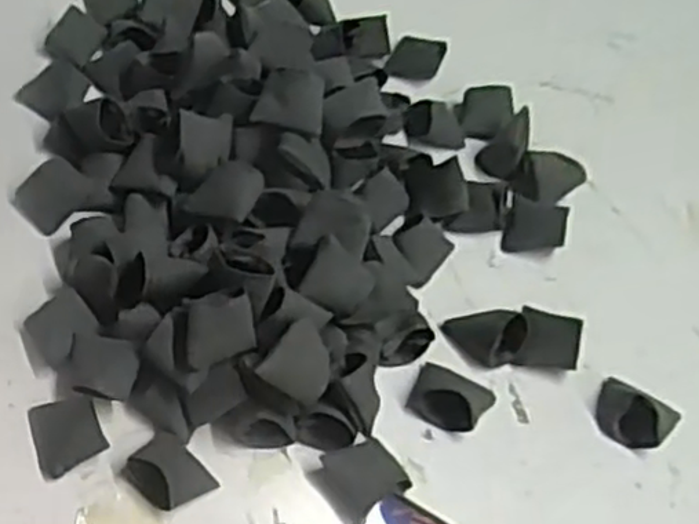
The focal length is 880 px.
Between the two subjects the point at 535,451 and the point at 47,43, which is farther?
the point at 47,43

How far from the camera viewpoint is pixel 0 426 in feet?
1.478

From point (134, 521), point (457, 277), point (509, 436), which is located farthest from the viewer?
point (457, 277)

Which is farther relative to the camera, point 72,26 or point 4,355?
point 72,26

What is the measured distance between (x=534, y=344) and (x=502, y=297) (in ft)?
0.143

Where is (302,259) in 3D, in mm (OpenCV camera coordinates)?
(-30, -1, 528)

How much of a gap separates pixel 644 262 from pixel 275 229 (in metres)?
0.259

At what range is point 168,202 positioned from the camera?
549mm

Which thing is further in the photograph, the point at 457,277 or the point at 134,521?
the point at 457,277

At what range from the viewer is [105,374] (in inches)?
18.35

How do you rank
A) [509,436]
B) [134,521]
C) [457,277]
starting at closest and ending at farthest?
[134,521] < [509,436] < [457,277]

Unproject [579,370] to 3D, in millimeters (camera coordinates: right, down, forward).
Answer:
(132, 69, 599)

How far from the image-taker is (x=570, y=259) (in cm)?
64.8

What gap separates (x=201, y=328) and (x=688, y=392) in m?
0.315

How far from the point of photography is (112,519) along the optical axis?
0.439m

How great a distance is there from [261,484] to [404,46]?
39.2 centimetres

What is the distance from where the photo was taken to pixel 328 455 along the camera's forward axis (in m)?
0.494

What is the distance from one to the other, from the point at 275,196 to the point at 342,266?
2.71 inches

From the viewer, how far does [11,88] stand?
0.604m

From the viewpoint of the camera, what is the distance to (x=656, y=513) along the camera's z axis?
0.553 meters

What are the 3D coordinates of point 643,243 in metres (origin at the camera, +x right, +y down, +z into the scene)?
(0.182, -0.008, 0.674)

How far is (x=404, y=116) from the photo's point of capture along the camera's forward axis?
68.2 cm

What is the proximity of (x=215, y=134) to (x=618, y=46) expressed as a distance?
0.382 meters
